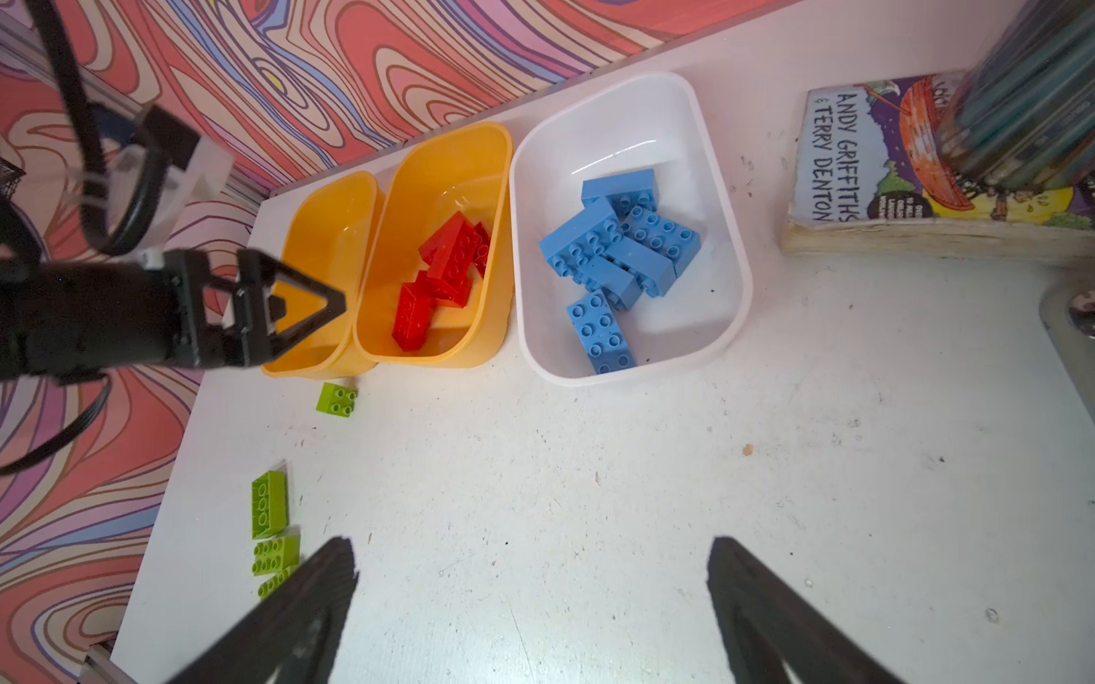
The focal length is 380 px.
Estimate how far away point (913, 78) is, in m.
0.271
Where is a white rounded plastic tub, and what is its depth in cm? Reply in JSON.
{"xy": [636, 126], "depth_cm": 36.2}
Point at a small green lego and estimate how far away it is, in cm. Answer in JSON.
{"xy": [268, 488], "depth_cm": 45.6}
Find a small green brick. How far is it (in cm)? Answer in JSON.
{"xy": [275, 552], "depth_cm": 41.9}
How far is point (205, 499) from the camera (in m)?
0.540
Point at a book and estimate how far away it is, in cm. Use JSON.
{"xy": [880, 195], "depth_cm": 25.3}
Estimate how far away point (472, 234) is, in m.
0.409
